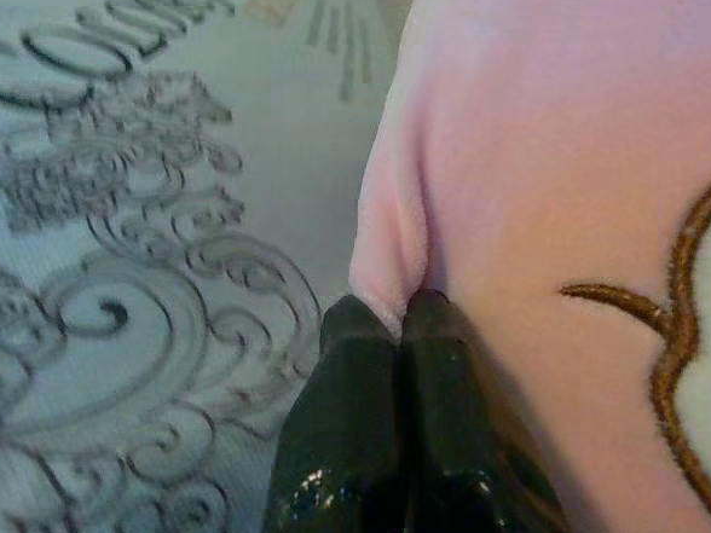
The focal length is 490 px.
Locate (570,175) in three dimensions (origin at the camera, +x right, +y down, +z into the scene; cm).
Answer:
(4.0, -1.7, 9.3)

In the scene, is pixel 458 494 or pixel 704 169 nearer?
pixel 458 494

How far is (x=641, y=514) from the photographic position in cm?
7.4

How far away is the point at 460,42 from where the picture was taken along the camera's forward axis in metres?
0.107

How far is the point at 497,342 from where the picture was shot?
0.090 meters

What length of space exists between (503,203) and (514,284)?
1.6cm

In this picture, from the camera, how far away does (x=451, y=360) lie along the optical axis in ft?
0.235

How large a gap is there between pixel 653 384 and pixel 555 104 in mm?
54

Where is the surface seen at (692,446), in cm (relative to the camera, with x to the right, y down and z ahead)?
(5.0, 2.7, 7.4)

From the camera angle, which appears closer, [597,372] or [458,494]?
[458,494]

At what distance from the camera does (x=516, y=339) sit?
8.9 cm

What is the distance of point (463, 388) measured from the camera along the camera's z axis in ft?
0.221

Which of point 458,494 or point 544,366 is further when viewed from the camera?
point 544,366

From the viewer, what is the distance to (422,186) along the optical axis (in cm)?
10.1

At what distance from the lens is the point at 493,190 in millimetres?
98

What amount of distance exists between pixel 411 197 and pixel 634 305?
43mm

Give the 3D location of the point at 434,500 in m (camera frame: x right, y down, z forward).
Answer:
(0.010, 0.029, 0.061)

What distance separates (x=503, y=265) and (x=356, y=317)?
0.107ft

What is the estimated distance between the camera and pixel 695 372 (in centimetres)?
7.6

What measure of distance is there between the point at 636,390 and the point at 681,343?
0.010 m
